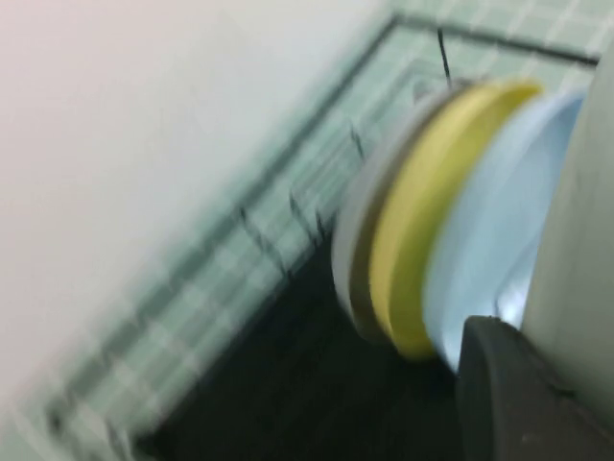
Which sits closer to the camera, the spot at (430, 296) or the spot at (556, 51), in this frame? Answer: The spot at (430, 296)
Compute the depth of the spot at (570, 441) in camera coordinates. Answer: 6.7 cm
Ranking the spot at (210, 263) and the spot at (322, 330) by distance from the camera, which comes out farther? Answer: The spot at (210, 263)
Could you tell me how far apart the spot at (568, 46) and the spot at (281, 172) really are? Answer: 29.1 cm
